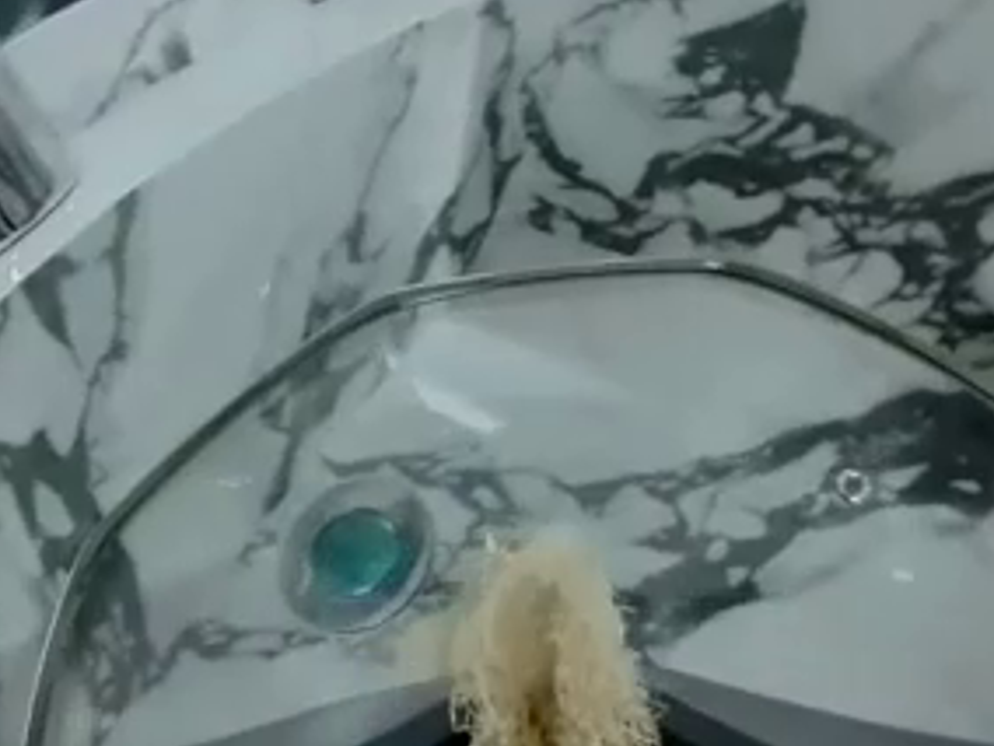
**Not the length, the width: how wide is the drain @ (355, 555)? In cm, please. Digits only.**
6.0

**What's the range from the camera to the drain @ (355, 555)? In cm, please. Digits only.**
18.2

